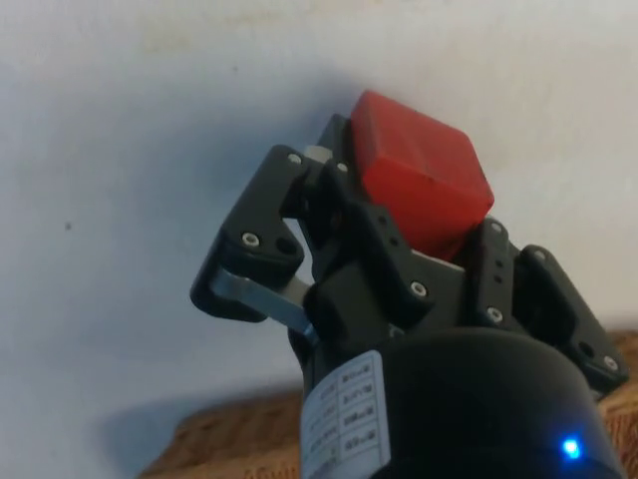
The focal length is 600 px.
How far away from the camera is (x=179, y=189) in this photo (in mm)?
300

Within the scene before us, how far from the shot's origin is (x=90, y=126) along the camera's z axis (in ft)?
0.898

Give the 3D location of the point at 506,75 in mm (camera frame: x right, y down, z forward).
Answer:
(83, -78, 271)

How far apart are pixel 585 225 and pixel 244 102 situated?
0.199 m

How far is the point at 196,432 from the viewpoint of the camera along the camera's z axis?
1.338 feet

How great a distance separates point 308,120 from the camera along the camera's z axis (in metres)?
0.279

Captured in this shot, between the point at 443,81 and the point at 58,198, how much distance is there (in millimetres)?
191

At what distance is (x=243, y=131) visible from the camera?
0.281 metres

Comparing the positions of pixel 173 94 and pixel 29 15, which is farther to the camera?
pixel 173 94

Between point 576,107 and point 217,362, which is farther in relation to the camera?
point 217,362

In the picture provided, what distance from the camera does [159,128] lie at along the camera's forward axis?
0.907ft

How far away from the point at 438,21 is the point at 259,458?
0.259 meters

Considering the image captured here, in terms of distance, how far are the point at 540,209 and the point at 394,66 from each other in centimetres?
12.1

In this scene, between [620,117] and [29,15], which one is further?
[620,117]

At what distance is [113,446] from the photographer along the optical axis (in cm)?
44.8

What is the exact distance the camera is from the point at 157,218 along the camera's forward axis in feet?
1.020

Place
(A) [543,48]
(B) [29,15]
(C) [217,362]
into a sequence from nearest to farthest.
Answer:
(B) [29,15], (A) [543,48], (C) [217,362]

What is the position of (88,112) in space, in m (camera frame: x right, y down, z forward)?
(-0.102, -0.061, 0.269)

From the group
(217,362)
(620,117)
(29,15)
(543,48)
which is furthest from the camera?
(217,362)

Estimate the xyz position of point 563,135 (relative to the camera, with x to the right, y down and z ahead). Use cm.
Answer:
(11.7, -5.6, 29.6)

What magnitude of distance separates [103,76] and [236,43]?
0.059 metres

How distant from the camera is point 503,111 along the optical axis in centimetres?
28.4
